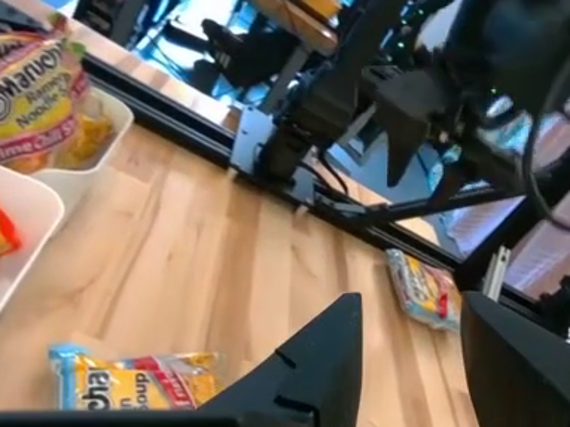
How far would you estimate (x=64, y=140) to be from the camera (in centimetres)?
41.0

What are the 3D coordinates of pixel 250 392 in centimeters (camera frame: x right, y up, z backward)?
(-0.4, -2.3, -6.3)

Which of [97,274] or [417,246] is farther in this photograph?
[417,246]

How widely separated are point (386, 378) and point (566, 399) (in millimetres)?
484

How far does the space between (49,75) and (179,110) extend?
0.989 ft

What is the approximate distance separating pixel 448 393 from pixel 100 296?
0.39 m

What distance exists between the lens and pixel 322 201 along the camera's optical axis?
692mm

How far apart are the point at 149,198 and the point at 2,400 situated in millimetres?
259

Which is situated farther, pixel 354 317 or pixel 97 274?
pixel 97 274

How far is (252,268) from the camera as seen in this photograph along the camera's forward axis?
53.5cm

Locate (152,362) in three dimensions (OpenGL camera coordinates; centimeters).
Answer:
(-8.9, -10.2, -34.5)

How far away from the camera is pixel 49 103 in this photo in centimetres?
38.8

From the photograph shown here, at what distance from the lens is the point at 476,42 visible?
34.3cm

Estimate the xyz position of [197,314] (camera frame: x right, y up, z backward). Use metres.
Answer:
(-0.076, -0.090, -0.443)

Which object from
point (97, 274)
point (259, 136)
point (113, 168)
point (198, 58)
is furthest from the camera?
point (198, 58)

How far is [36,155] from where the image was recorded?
15.29 inches

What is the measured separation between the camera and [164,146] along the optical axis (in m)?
0.63

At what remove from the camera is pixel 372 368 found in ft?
1.67

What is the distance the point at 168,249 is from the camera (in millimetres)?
492

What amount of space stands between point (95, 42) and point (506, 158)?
0.61 m

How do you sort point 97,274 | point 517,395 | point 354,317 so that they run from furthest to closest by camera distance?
point 97,274 > point 354,317 > point 517,395

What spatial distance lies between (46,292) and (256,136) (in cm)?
39.7

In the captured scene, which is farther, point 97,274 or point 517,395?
point 97,274
